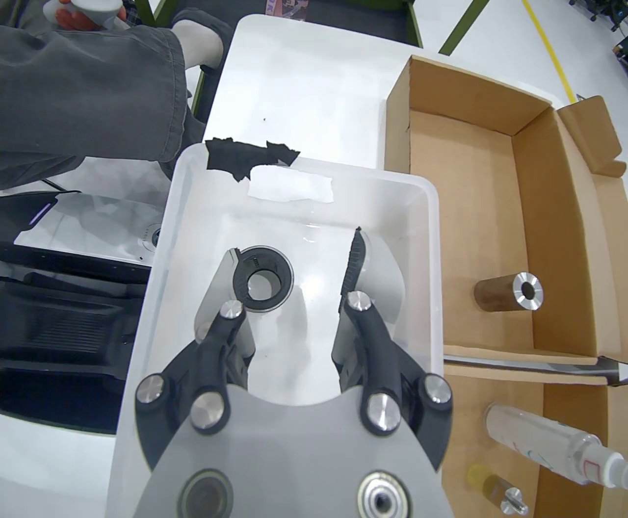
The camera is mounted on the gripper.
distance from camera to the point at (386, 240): 24.5 cm
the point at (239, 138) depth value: 28.6 cm
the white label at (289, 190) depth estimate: 21.0 cm
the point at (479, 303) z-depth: 26.3 cm
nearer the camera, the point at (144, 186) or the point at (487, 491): The point at (487, 491)
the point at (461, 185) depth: 30.1 cm
